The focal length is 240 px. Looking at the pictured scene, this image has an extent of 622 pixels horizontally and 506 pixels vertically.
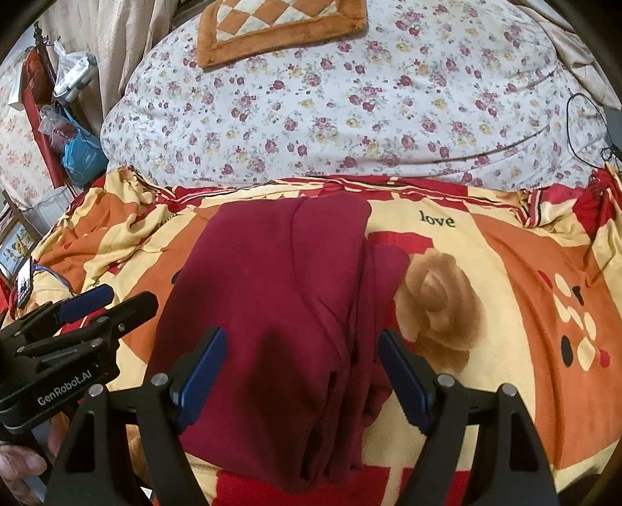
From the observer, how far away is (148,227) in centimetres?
39.9

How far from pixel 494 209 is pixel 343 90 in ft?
1.136

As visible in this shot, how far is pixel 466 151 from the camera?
0.334 metres

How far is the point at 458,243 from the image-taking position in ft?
0.841

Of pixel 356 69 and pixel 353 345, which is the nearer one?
pixel 353 345

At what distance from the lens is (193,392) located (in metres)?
0.067

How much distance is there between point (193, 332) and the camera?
6.19 inches

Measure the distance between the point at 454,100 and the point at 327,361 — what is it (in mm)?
484

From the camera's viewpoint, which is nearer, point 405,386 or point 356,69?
point 405,386

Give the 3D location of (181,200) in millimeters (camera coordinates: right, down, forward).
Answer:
(-311, -132, 517)

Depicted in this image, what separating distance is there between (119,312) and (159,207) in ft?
1.361

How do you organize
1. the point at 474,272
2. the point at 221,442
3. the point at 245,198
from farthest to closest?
the point at 245,198, the point at 474,272, the point at 221,442

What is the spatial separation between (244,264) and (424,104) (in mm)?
421

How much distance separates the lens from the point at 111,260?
0.358 m

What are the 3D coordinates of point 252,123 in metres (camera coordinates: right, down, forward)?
(-0.119, -0.272, 0.441)

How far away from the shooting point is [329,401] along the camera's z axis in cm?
11.9

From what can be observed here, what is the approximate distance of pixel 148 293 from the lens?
134mm

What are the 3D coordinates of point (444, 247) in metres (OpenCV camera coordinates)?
(0.159, -0.008, 0.255)

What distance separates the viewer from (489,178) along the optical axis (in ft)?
1.136

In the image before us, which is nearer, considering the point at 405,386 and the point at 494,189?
the point at 405,386

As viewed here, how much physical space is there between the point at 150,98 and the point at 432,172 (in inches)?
29.85

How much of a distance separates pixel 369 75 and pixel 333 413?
519mm

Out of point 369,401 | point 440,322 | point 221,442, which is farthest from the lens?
point 440,322
